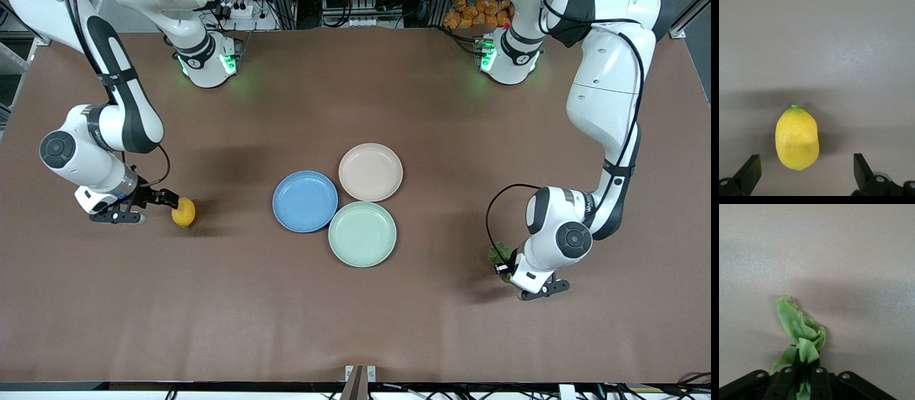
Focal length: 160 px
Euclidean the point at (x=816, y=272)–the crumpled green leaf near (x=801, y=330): 0.056 metres
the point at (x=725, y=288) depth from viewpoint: 0.153 metres
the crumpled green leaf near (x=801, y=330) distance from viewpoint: 0.143 metres
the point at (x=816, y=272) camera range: 0.149 metres
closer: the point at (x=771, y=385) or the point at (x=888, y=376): the point at (x=771, y=385)
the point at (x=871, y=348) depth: 0.157 metres
